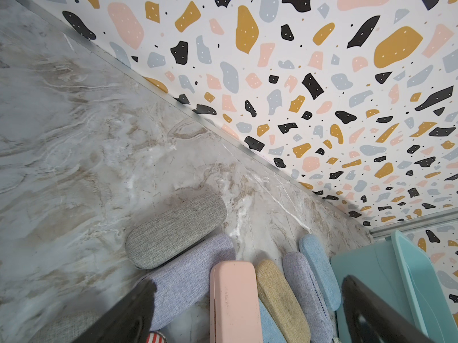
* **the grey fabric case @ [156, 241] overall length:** 0.153 m
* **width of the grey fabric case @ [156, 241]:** 0.056 m
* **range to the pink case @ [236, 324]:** 0.246 m
